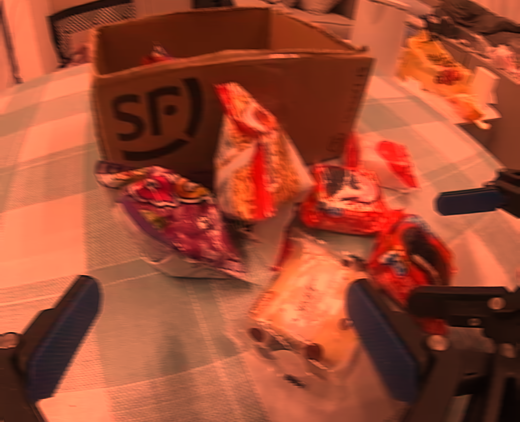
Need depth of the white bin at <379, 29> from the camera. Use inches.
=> 28.4 inches
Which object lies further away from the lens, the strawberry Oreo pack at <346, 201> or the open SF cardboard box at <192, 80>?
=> The strawberry Oreo pack
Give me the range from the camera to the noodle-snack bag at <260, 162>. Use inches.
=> 6.6 inches
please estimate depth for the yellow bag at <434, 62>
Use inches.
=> 33.9 inches
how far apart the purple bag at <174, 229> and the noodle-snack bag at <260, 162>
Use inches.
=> 3.0 inches
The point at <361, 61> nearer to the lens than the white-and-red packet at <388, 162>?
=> Yes
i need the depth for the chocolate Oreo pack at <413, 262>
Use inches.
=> 6.9 inches
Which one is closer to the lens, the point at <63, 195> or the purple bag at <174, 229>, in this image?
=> The purple bag at <174, 229>
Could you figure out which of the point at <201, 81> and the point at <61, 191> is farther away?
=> The point at <61, 191>
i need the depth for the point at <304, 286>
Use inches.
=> 7.6 inches
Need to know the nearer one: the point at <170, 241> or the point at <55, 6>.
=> The point at <170, 241>
